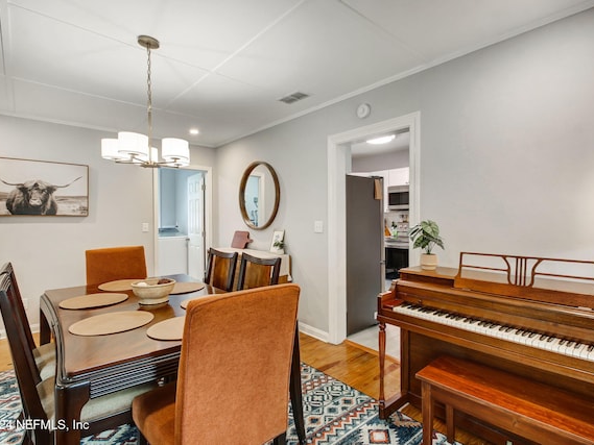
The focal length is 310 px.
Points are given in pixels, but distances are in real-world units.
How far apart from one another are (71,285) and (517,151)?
15.3ft

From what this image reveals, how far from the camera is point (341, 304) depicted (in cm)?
319

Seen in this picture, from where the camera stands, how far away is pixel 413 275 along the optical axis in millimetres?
1993

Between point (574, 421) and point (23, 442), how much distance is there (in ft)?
8.18

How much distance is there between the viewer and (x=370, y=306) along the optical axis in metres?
3.60

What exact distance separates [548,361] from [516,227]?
33.9 inches

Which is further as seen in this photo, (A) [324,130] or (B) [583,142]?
(A) [324,130]

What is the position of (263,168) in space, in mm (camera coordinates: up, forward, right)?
(689, 4006, -418)

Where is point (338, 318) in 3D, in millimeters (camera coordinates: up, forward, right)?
(-977, 3184, 429)

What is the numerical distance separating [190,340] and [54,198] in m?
3.73

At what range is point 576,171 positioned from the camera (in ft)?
5.56

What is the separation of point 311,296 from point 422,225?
1723mm

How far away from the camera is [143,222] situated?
14.3ft

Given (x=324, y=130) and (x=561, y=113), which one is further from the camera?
(x=324, y=130)

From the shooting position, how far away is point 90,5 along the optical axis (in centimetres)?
172

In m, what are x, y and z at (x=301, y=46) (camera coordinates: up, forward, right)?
(1.18, 2.11, 0.03)

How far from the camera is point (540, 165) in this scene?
1818 millimetres

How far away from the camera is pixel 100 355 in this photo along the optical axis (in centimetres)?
128

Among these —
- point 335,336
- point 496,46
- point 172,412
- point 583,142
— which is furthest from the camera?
point 335,336

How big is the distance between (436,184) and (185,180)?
5.59 m

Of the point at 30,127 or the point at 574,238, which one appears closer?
the point at 574,238

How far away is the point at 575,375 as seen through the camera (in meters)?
1.26

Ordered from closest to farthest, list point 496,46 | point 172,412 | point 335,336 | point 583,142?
point 172,412 < point 583,142 < point 496,46 < point 335,336
